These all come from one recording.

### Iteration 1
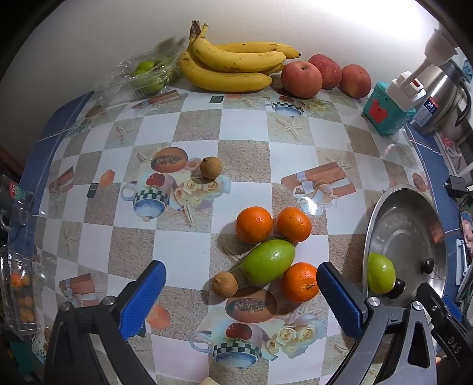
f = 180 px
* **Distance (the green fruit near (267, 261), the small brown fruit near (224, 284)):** 45 millimetres
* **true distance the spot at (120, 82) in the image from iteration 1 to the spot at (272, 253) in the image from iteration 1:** 384 millimetres
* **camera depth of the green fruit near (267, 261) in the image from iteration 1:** 153 millimetres

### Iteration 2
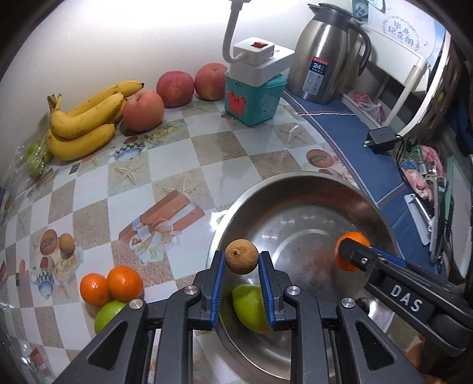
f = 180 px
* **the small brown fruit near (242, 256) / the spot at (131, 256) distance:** 129 millimetres
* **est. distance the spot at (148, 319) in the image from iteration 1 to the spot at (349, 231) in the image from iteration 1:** 261 millimetres
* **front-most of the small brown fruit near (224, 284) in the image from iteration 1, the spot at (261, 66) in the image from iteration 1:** the small brown fruit near (224, 284) in the image from iteration 1
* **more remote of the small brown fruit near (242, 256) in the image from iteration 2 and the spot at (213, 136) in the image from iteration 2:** the spot at (213, 136) in the image from iteration 2
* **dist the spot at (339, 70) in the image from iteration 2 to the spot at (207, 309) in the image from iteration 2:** 491 millimetres
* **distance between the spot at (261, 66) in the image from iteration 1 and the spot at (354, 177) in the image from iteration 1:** 225 millimetres
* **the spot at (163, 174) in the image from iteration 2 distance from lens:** 217 millimetres
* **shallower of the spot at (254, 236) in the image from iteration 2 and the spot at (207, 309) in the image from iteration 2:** the spot at (207, 309) in the image from iteration 2
